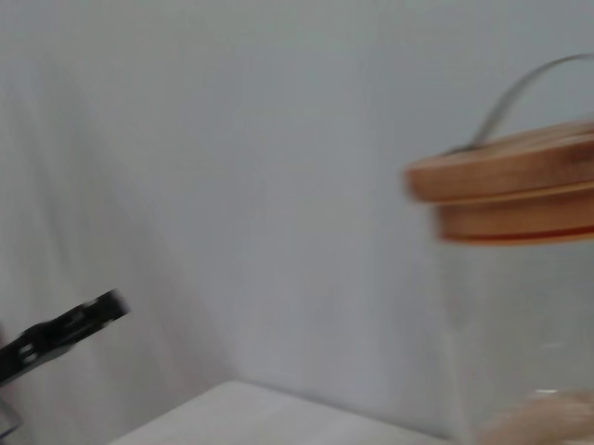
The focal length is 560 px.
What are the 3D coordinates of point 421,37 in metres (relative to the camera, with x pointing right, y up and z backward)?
(0.109, 0.172, -0.522)

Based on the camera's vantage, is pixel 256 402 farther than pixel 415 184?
Yes

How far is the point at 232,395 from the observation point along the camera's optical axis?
858mm

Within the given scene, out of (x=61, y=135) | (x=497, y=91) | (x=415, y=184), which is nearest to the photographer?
(x=415, y=184)

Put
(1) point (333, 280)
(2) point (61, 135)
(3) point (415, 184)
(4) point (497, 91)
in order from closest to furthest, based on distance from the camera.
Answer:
1. (3) point (415, 184)
2. (4) point (497, 91)
3. (1) point (333, 280)
4. (2) point (61, 135)

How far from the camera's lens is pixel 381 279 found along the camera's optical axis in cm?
63.7

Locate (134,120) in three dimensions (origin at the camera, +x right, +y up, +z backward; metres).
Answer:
(-0.274, 0.169, -0.916)

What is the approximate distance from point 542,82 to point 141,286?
0.78m

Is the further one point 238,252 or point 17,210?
point 17,210

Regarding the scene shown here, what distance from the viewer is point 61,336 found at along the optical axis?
1.356 feet

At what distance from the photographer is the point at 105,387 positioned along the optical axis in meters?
1.25

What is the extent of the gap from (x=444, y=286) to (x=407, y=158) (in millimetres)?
137

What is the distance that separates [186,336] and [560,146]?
2.788ft

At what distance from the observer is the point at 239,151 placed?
0.75m

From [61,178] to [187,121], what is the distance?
464mm

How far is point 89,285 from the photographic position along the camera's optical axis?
1.17 m

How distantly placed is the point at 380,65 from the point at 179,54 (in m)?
0.35

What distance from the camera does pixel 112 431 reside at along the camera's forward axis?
1.27 meters

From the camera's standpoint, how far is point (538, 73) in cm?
45.6

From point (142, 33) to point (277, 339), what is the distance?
49.3cm

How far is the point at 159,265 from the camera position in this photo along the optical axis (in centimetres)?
96.8

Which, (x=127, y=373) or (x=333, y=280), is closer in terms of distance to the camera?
(x=333, y=280)

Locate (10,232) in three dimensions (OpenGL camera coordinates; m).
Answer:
(-0.725, -0.021, -1.407)
